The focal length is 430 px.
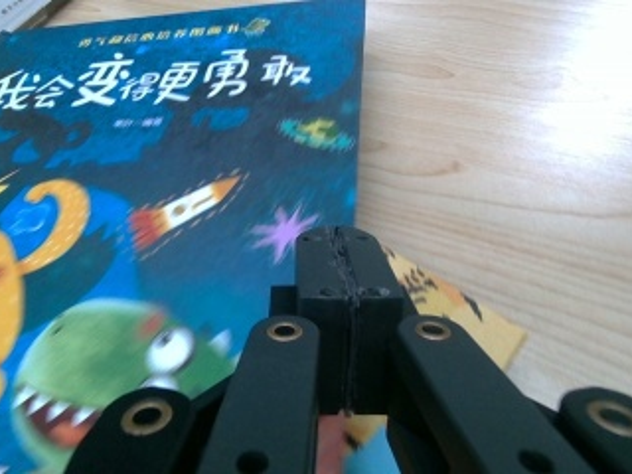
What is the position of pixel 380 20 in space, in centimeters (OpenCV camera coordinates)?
(3.8, -12.8, 25.4)

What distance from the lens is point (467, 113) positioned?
20.1 centimetres

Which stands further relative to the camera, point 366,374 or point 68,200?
point 68,200

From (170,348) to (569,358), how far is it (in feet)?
0.398

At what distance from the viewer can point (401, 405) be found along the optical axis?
71 millimetres

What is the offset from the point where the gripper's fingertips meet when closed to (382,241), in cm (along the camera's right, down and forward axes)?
(2.2, -0.5, 5.5)

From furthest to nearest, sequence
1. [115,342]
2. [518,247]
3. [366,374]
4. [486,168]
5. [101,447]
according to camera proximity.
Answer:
[486,168], [518,247], [115,342], [366,374], [101,447]

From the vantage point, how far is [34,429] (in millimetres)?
98

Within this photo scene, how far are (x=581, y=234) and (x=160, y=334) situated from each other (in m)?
0.150

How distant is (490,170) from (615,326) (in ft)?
0.239

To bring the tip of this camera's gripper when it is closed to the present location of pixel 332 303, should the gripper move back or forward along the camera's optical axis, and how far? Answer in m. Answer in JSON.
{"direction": "back", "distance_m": 0.038}

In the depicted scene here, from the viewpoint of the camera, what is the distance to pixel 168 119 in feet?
0.624

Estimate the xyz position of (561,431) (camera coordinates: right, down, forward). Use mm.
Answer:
(31, 25, 55)

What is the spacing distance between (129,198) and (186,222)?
3.2cm

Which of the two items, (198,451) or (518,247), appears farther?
(518,247)

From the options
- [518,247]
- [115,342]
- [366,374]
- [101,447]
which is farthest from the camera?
[518,247]

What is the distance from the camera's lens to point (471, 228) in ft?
0.546

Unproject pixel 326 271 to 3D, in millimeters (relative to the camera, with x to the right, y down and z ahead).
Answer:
(2, 7, 83)

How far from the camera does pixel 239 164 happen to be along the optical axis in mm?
167

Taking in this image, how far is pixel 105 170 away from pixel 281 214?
0.282 feet

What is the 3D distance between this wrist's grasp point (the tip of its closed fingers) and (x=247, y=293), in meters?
0.026

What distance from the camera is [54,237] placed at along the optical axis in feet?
0.518

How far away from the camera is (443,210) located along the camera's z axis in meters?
0.173

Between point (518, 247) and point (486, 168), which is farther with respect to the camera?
point (486, 168)

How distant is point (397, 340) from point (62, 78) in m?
0.239

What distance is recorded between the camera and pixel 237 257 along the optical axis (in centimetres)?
13.1

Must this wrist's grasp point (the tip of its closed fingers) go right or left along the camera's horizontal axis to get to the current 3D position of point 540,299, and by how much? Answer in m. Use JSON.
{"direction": "right", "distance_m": 0.072}
